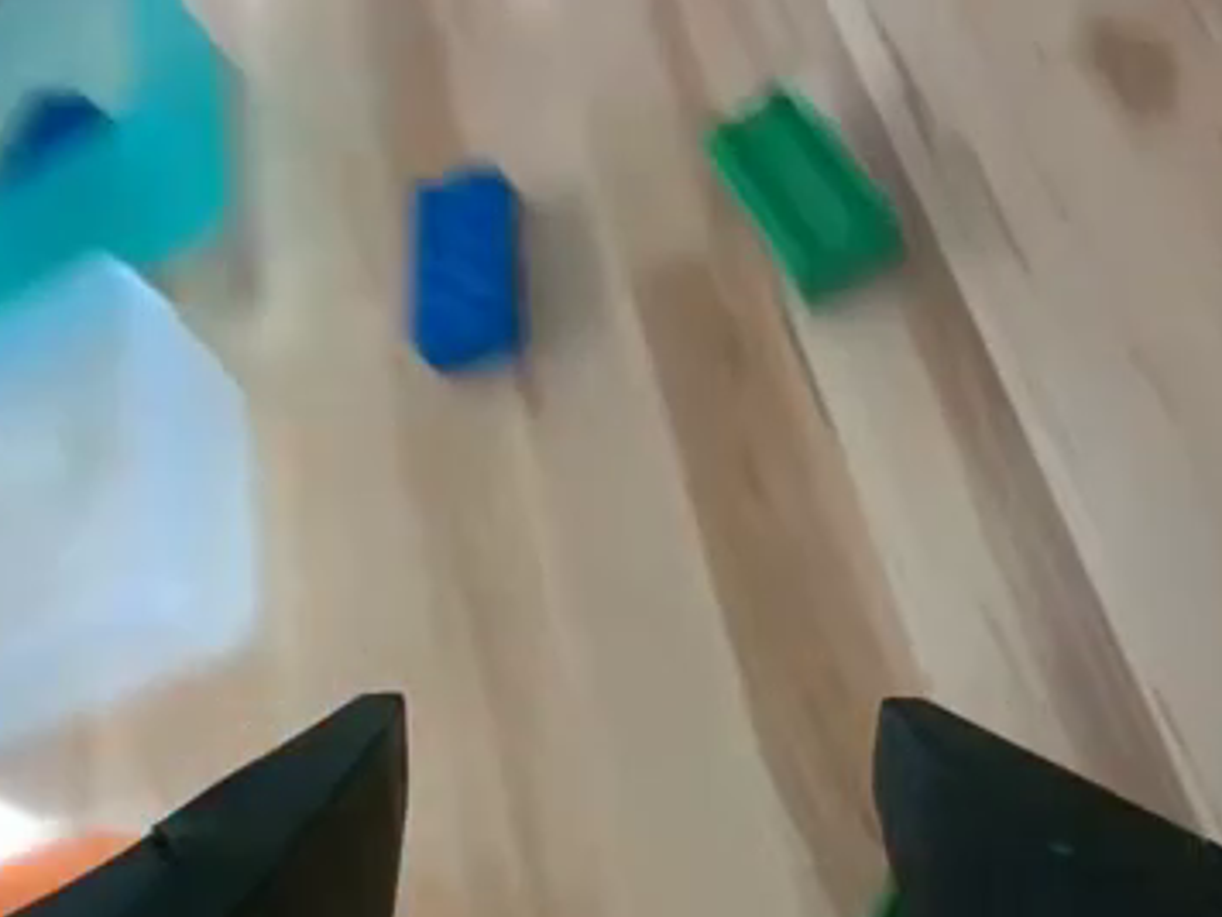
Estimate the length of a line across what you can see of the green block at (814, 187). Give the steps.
Real size ≈ 3.0 cm
Endpoints: (759, 225), (853, 162)
Size in pixels = √((853 − 759)² + (225 − 162)²) = 113 px
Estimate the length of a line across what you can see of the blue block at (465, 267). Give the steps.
Real size ≈ 3.4 cm
Endpoints: (417, 267), (520, 267)
Size in pixels = 520 − 417 = 103 px
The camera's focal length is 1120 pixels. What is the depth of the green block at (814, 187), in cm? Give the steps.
Distance = focal length × real size / size in pixels = 1120 × 3.0 / 113 = 29.7 cm
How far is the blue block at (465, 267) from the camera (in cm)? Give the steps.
Distance = focal length × real size / size in pixels = 1120 × 3.4 / 103 = 37.0 cm
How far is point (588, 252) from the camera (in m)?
0.357
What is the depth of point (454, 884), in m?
0.300
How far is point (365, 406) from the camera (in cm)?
37.4
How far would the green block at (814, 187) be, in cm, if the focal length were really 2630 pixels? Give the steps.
Distance = focal length × real size / size in pixels = 2630 × 3.0 / 113 = 69.8 cm
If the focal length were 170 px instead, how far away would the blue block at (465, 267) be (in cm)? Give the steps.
Distance = focal length × real size / size in pixels = 170 × 3.4 / 103 = 5.6 cm
